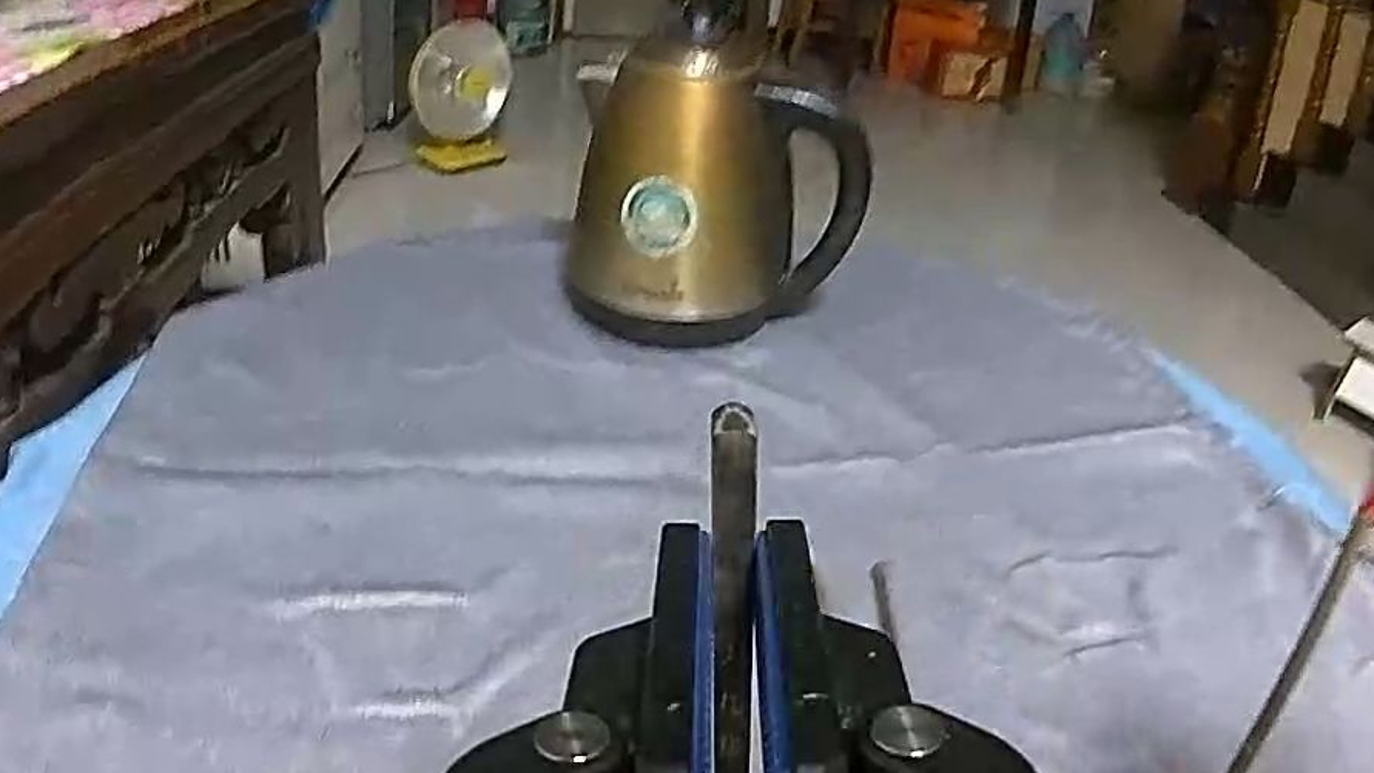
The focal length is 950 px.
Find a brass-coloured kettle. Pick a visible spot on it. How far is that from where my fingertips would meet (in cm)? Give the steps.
Where the fingertips would meet: pixel (713, 551), depth ≈ 13.1 cm
Brass-coloured kettle: pixel (679, 253), depth ≈ 64.8 cm
Forward = object depth − fingertip depth = 64.8 − 13.1 = 51.7 cm
Right of the fingertips ≈ -2.4 cm
Down from the fingertips ≈ -7.0 cm
Straight-line distance = √(forward² + right² + down²) = √(51.7² + (-2.4)² + (-7.0)²) = 52.2 cm
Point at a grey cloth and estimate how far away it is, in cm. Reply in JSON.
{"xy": [352, 517], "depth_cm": 47.2}
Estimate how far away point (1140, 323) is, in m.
2.253
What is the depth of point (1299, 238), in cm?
265.9
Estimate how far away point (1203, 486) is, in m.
0.569
